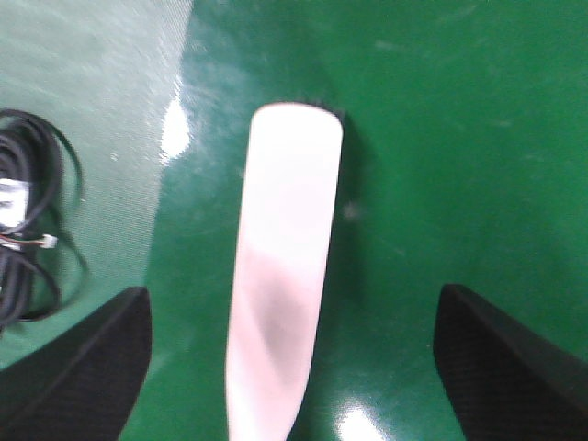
[request] Can you tell how far the spot at <199, 278> is from the camera?
[1] 29.5 inches [2] 50.4 inches [3] 17.2 inches [4] 10.1 inches
[reply] [4] 10.1 inches
[request] Tell me the distance between the camera and the spot at <242, 182>.
[1] 27.0 inches [2] 45.2 inches [3] 9.6 inches [4] 16.1 inches
[reply] [3] 9.6 inches
[request] What's the distance between the spot at <199, 278> and the spot at <448, 176>?
[1] 5.8 inches [2] 3.5 inches
[reply] [1] 5.8 inches
[request] How far do you reckon the spot at <242, 182> is from the spot at <572, 205>?
[1] 20.0 inches [2] 33.8 inches [3] 11.9 inches [4] 7.0 inches
[reply] [4] 7.0 inches
